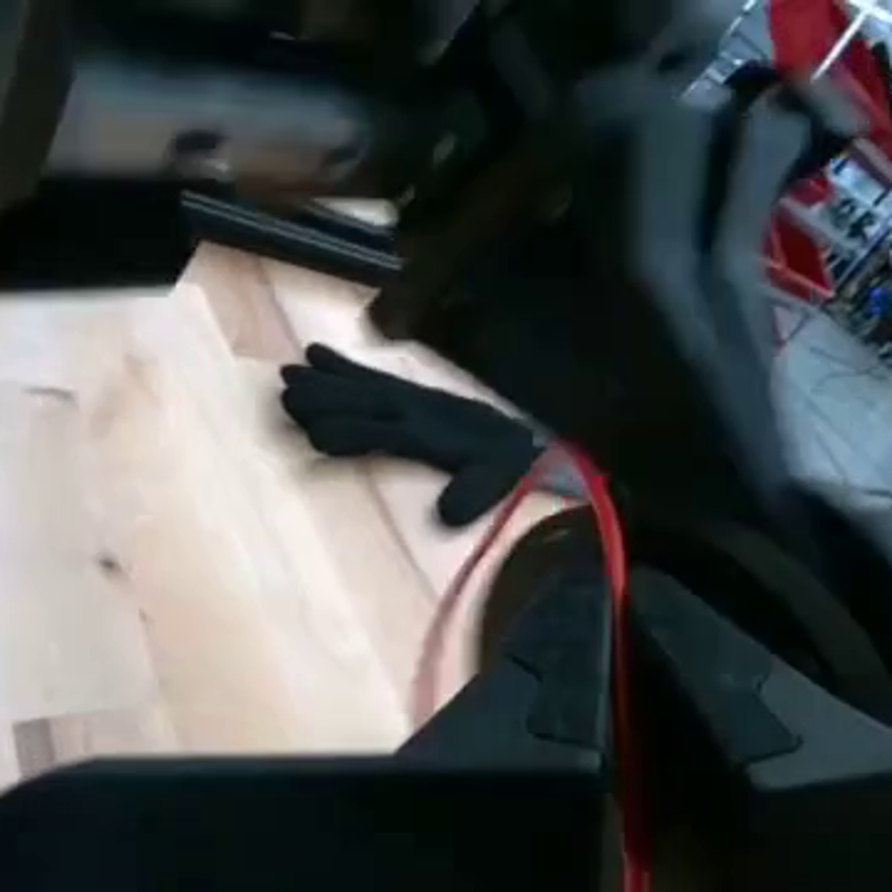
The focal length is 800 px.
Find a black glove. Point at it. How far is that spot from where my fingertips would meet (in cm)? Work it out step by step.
Where the fingertips would meet: at (614, 586), depth ≈ 10.9 cm
Black glove: at (365, 412), depth ≈ 43.4 cm
Ahead = object depth − fingertip depth = 43.4 − 10.9 = 32.5 cm
Right of the fingertips ≈ -10.3 cm
Down from the fingertips ≈ -3.9 cm
Straight-line distance = √(ahead² + right² + down²) = √(32.5² + (-10.3)² + (-3.9)²) = 34.3 cm
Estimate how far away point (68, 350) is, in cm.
36.0
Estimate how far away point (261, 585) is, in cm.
32.1
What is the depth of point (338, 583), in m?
0.347
